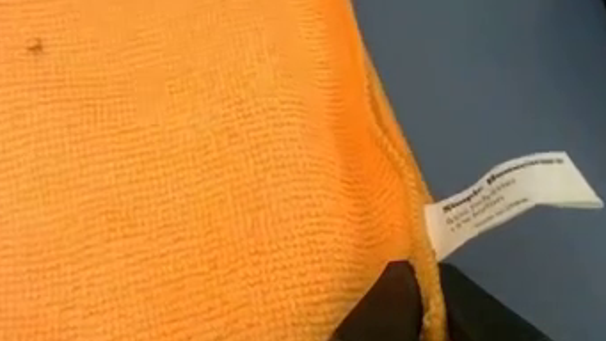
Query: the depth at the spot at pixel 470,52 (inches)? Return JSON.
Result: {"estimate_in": 6.8}
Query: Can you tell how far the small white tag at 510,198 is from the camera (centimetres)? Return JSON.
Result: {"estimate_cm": 10.5}
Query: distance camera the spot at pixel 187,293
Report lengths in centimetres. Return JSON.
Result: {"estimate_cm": 11.9}
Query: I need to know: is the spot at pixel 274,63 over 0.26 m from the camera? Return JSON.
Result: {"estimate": false}
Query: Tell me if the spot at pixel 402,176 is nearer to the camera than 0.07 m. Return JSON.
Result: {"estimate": false}
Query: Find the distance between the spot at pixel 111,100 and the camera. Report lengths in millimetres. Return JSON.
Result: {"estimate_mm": 139}
